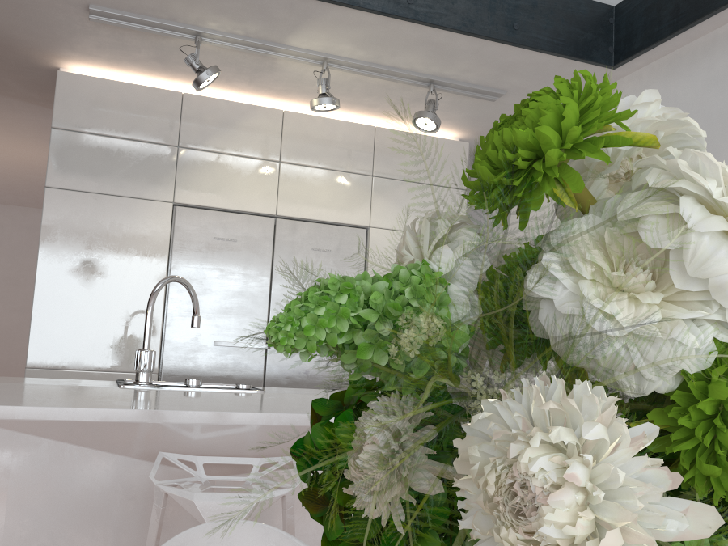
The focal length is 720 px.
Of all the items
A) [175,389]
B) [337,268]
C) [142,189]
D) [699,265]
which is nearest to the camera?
[699,265]

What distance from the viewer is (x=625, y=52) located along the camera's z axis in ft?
11.0

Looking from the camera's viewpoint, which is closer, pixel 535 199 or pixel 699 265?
pixel 699 265

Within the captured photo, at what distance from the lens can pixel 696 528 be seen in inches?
8.9

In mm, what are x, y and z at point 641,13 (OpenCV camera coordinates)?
(1271, -1188, 3283)

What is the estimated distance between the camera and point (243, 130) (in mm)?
4047

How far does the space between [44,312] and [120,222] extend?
23.1 inches

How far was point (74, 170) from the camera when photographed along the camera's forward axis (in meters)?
3.72

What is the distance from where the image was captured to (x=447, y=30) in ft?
10.4

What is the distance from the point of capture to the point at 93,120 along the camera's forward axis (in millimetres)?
3778

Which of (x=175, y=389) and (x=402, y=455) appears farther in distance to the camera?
(x=175, y=389)

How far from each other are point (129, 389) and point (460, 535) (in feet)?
7.20

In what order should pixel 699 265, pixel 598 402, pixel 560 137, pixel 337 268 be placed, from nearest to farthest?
pixel 598 402 → pixel 699 265 → pixel 560 137 → pixel 337 268

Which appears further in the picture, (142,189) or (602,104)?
(142,189)

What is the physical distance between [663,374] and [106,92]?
3.96m

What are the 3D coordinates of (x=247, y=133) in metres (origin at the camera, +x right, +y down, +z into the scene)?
(-0.66, -0.78, 4.05)

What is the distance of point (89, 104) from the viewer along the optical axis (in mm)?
3779

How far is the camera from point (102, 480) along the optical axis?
1912mm

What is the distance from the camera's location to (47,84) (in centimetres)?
414

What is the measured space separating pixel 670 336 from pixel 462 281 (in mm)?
82

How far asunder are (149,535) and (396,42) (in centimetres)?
243

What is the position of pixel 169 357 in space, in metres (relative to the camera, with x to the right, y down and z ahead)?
(-1.03, 0.45, 3.80)

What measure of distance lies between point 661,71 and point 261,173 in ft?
6.96
